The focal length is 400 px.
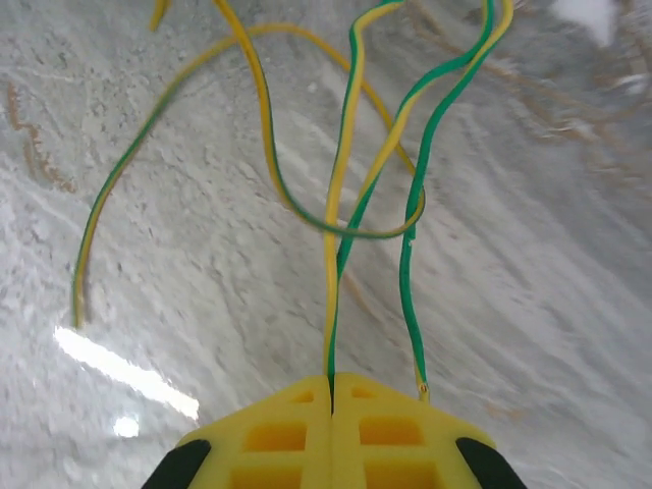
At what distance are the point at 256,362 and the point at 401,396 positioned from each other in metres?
0.051

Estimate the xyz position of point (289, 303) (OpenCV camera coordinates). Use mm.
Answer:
(-11, 17, 115)

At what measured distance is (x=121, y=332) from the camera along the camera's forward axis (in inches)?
4.36

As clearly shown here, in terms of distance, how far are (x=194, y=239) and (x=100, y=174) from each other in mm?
31

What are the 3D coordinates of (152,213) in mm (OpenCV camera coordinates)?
(-49, -9, 111)

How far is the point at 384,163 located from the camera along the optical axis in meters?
0.117

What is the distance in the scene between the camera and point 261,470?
0.059 m

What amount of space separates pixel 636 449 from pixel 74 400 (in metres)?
0.170

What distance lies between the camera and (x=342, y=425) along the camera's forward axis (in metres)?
0.068

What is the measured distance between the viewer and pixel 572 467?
12.3cm

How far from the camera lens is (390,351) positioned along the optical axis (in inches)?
4.62

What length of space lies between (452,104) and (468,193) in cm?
2.7

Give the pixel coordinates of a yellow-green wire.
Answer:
(333, 307)

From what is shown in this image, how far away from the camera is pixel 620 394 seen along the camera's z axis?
124 millimetres

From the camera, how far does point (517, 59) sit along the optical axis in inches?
4.71
